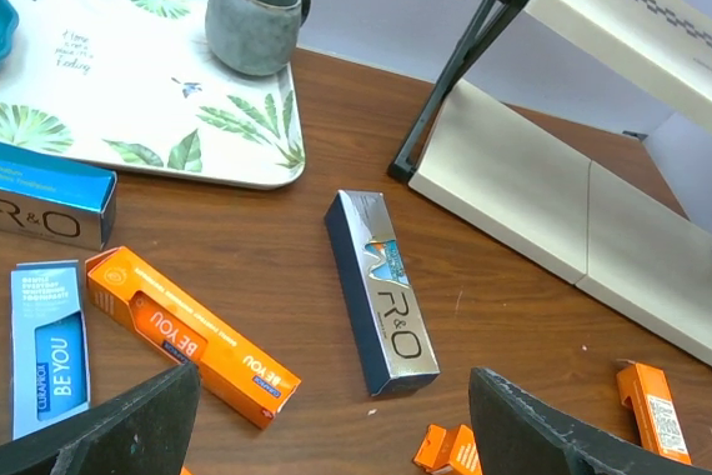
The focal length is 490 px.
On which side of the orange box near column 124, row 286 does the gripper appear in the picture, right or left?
right
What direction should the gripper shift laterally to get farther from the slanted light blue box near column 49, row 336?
right
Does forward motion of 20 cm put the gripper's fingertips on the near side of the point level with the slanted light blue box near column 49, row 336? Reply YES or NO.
NO
